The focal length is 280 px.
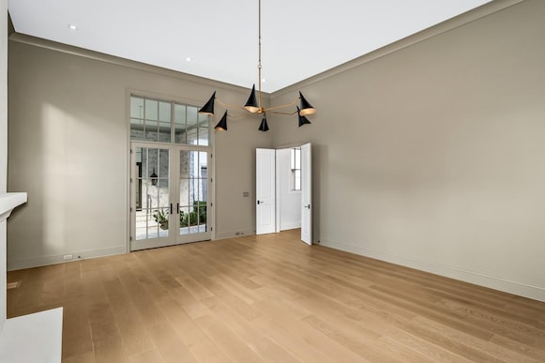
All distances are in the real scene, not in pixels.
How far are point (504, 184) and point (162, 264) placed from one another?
16.9 feet

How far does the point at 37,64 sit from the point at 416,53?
623 centimetres

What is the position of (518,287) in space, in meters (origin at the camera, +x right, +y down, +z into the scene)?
(3.07, 1.32, 3.43)

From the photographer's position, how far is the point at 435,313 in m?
2.99

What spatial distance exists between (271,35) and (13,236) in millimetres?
5176

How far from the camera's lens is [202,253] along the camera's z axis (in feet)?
17.8

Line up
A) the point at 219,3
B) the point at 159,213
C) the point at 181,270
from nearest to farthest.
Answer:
the point at 219,3, the point at 181,270, the point at 159,213

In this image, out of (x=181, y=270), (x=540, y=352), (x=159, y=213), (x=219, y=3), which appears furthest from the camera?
(x=159, y=213)

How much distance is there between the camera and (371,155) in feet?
16.7

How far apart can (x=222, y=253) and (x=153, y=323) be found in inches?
100

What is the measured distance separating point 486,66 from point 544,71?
2.03 feet

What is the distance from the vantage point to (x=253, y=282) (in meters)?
3.92

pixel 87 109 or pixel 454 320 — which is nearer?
pixel 454 320

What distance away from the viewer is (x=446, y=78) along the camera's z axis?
4.07 m

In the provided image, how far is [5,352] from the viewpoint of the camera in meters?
2.39

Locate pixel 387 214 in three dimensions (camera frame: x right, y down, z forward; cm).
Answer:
(201, 57, 483)

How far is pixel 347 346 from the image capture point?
2.42 metres

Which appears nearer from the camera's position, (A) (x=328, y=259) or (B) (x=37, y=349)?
(B) (x=37, y=349)

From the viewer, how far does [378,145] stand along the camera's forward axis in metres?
4.98

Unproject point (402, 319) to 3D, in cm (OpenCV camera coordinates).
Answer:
(135, 142, 287)

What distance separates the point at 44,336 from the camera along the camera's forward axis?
2.62 m

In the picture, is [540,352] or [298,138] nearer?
[540,352]

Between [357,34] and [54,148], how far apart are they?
211 inches
